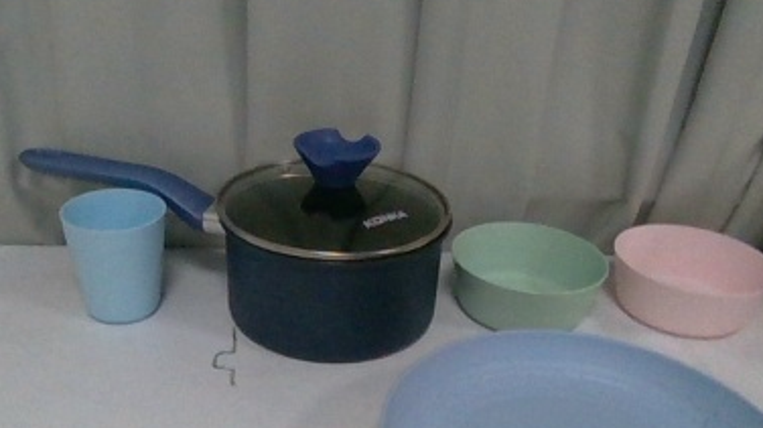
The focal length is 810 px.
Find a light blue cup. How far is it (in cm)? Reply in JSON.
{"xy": [112, 224], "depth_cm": 61.8}
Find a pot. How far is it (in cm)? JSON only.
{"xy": [345, 309], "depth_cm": 54.5}
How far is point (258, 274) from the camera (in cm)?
55.1
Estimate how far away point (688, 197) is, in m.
0.68
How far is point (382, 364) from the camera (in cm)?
57.5
